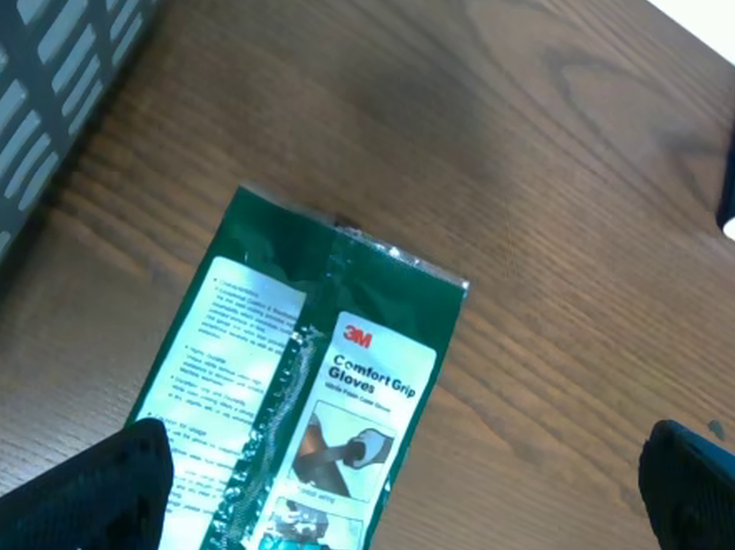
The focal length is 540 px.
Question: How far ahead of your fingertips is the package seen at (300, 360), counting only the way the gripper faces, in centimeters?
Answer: Estimated 14.9 cm.

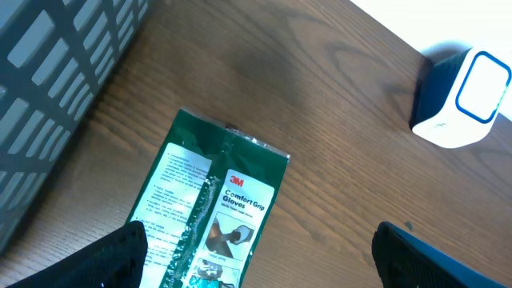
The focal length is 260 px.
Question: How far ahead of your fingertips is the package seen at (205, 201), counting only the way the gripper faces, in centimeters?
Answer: Estimated 14.3 cm.

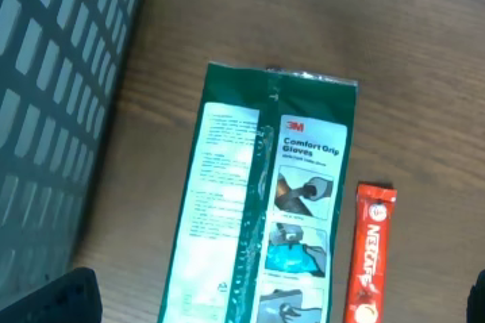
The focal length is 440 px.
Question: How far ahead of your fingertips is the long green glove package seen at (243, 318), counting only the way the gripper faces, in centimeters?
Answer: Estimated 17.4 cm.

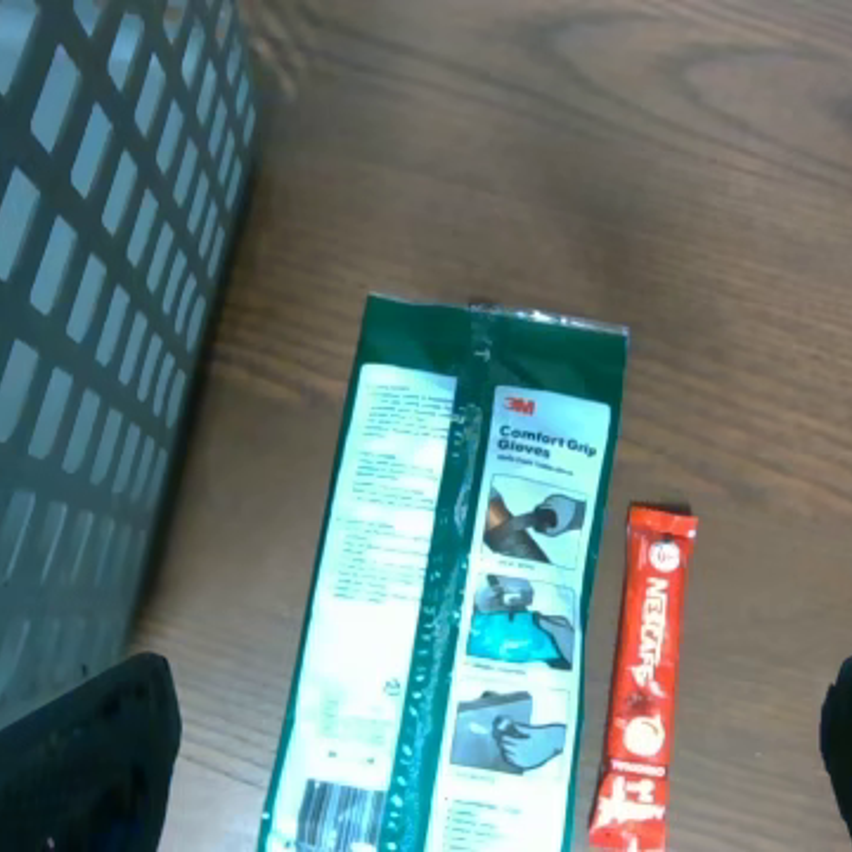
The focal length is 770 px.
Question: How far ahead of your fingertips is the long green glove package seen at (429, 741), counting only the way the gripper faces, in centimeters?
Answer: Estimated 17.4 cm.

